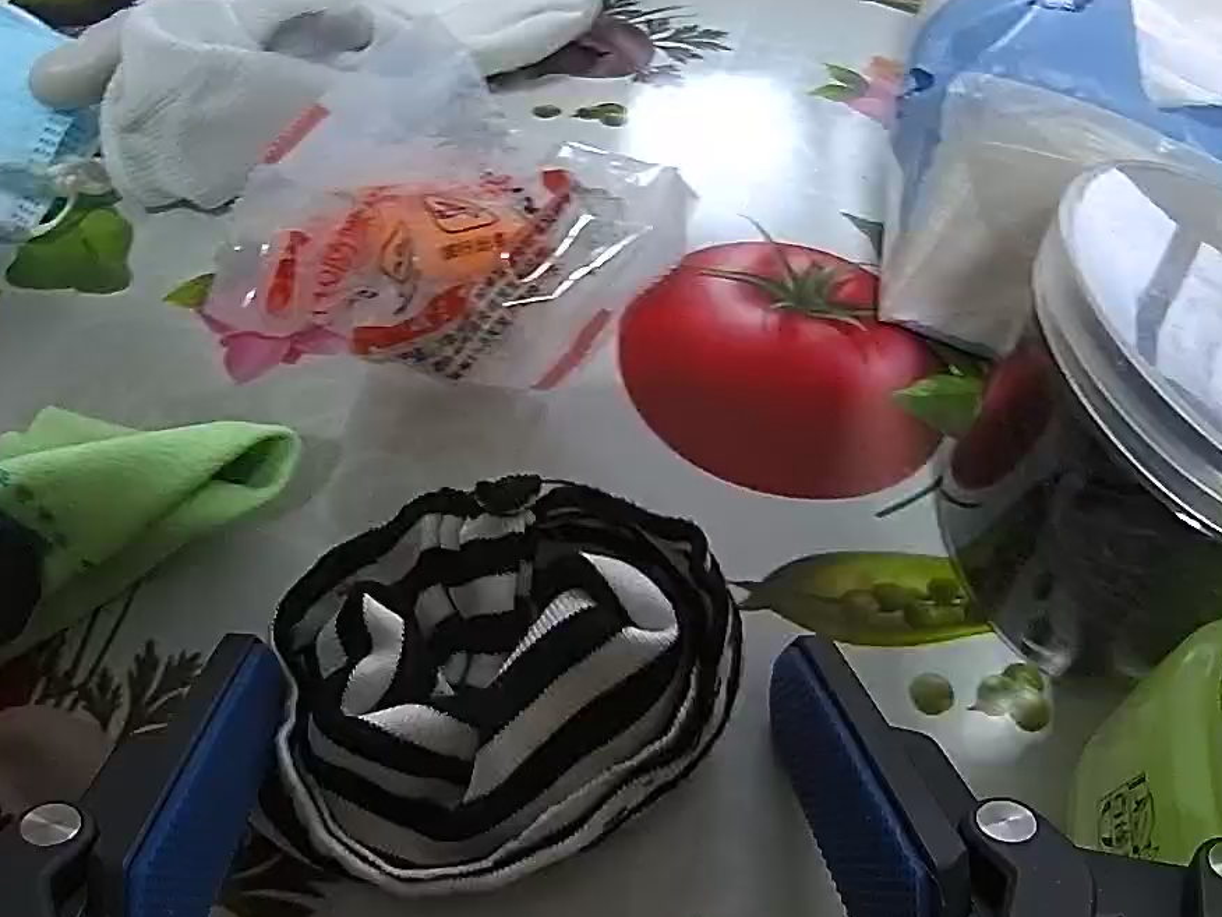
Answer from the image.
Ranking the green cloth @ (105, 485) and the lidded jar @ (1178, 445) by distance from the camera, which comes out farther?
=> The green cloth
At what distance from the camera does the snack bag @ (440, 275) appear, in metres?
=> 0.144 metres
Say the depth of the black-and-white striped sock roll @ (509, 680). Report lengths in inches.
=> 4.0 inches
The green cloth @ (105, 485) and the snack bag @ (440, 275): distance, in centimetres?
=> 6.5 centimetres
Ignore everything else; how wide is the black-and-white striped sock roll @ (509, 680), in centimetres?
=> 6.1 centimetres
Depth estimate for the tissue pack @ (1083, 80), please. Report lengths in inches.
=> 4.4 inches
